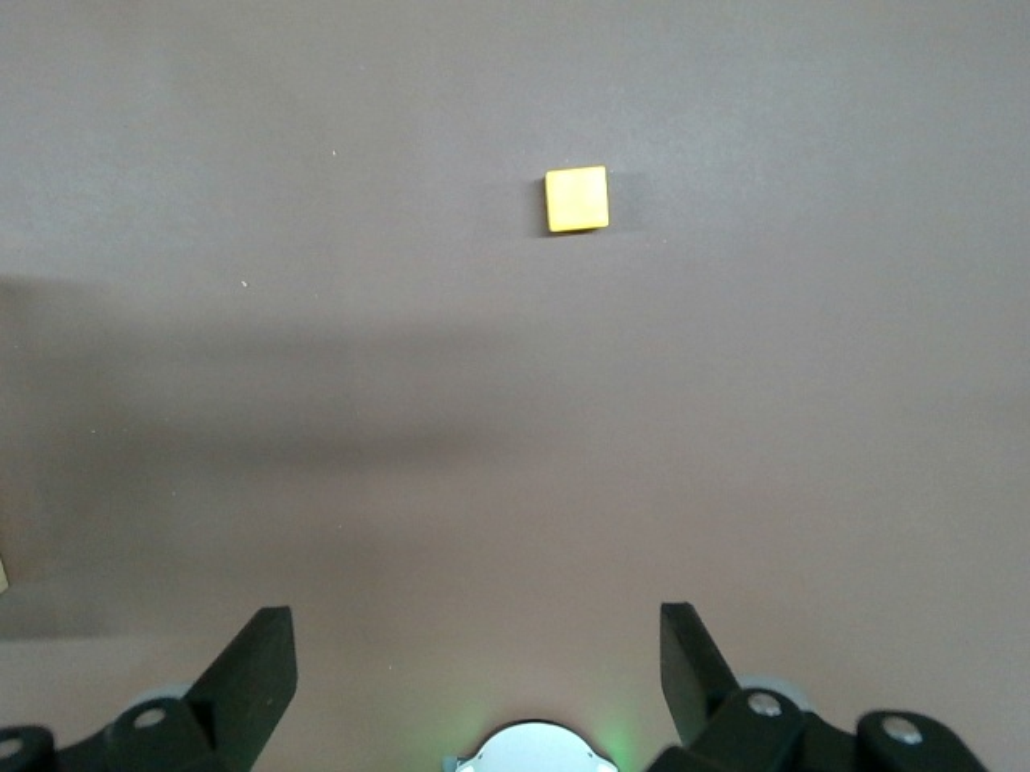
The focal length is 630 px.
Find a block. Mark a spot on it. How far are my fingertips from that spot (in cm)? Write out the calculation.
Where the fingertips would meet: pixel (478, 615), depth ≈ 16.4 cm
Block: pixel (576, 200), depth ≈ 53.4 cm
Forward = object depth − fingertip depth = 53.4 − 16.4 = 37.0 cm
Right of the fingertips ≈ 6.0 cm
Down from the fingertips ≈ -22.1 cm
Straight-line distance = √(forward² + right² + down²) = √(37.0² + 6.0² + (-22.1)²) = 43.5 cm
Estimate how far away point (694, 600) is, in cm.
66.6
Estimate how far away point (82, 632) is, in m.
0.695
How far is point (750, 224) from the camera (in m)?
0.570
